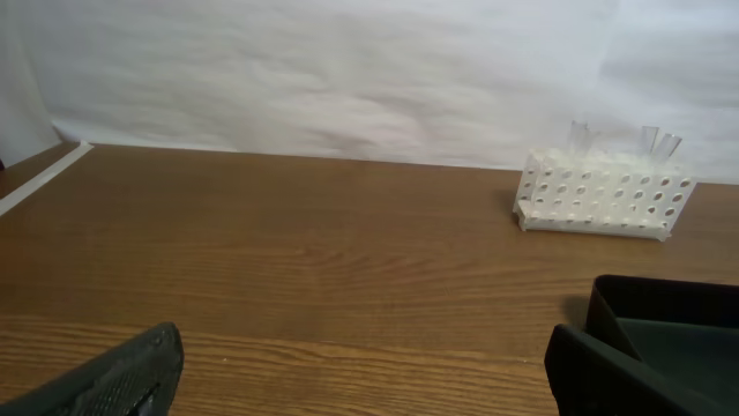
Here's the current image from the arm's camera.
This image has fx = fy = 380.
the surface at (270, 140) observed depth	616 millimeters.
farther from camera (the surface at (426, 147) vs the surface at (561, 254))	The surface at (426, 147).
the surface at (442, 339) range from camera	316 millimeters.
